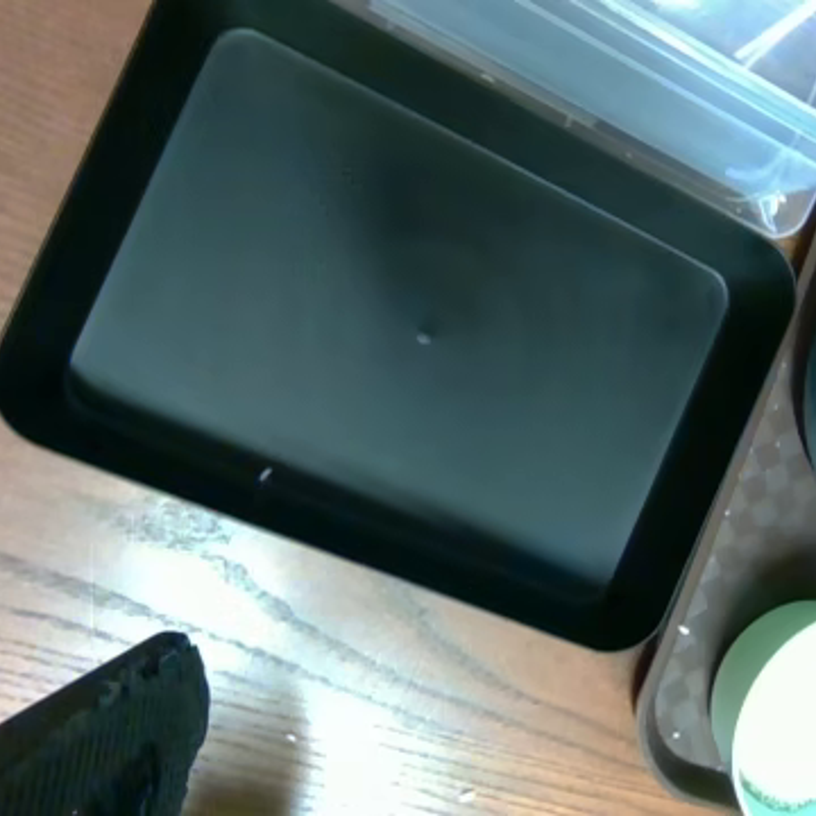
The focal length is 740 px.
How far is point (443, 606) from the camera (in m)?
0.330
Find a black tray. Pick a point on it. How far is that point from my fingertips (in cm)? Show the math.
Where the fingertips would meet: at (506, 670), depth ~ 9.5 cm
Black tray: at (397, 341), depth ~ 31.6 cm
Ahead = object depth - fingertip depth = 31.6 - 9.5 = 22.1 cm
Right of the fingertips ~ -4.9 cm
Down from the fingertips ~ -6.3 cm
Straight-line distance = sqrt(ahead**2 + right**2 + down**2) = sqrt(22.1**2 + (-4.9)**2 + (-6.3)**2) = 23.5 cm
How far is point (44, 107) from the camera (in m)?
0.282
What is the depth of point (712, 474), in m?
0.331
